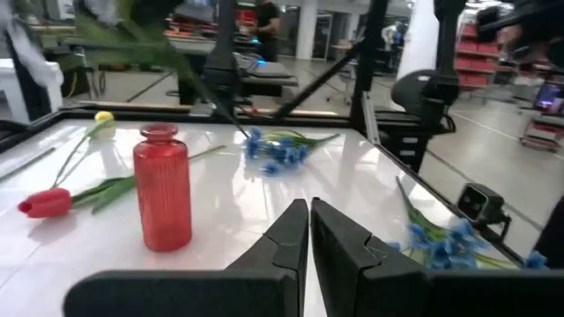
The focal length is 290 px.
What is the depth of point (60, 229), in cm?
32.6
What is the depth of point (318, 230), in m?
0.09
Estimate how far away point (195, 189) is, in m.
0.43
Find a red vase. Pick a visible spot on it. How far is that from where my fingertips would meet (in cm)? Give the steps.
Where the fingertips would meet: pixel (311, 211), depth ~ 11.0 cm
Red vase: pixel (163, 188), depth ~ 27.7 cm
Forward = object depth - fingertip depth = 27.7 - 11.0 = 16.7 cm
Right of the fingertips ~ -12.8 cm
Down from the fingertips ~ 0.8 cm
Straight-line distance = sqrt(forward**2 + right**2 + down**2) = sqrt(16.7**2 + (-12.8)**2 + 0.8**2) = 21.1 cm
